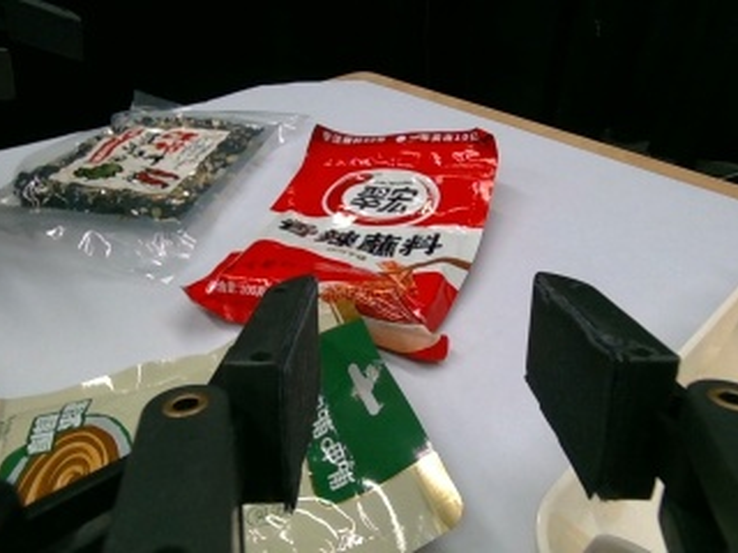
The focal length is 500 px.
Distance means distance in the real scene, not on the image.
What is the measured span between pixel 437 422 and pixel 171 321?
6.23 inches

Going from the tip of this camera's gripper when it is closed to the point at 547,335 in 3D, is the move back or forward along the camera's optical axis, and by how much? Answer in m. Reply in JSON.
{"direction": "back", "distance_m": 0.019}

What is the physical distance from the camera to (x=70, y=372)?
256 millimetres

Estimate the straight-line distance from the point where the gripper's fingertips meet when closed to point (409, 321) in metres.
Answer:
0.139

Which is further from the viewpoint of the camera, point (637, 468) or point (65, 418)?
point (65, 418)

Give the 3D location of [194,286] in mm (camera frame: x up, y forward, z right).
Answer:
(-6, 280, -96)

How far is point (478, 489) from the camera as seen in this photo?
0.198 meters

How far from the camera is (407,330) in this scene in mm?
248

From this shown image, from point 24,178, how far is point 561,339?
1.426 feet

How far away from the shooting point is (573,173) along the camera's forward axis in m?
0.417

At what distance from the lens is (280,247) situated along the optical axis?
30.3cm

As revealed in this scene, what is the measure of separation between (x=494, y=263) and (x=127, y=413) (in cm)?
22.1

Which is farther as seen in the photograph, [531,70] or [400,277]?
[531,70]

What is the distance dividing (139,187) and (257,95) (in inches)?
10.07

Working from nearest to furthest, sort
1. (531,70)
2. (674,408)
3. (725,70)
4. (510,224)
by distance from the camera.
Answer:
(674,408), (510,224), (531,70), (725,70)

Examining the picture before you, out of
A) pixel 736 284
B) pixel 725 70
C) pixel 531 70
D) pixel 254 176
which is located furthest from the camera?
pixel 725 70

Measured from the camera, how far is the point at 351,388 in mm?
213

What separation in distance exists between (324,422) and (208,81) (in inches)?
45.81

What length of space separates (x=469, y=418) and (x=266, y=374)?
0.173 metres

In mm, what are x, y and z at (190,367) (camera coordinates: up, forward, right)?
(-45, 251, -89)

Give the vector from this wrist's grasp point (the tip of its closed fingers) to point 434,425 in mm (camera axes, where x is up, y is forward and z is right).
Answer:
(-60, 111, 18)

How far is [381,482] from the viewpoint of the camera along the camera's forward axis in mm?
188

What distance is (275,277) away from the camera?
0.272m

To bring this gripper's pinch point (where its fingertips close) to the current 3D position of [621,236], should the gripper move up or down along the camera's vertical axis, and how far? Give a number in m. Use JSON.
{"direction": "up", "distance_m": 0.035}

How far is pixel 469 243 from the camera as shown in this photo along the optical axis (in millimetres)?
313

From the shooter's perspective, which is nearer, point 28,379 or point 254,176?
point 28,379

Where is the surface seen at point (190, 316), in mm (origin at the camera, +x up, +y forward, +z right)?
(-23, 286, -101)
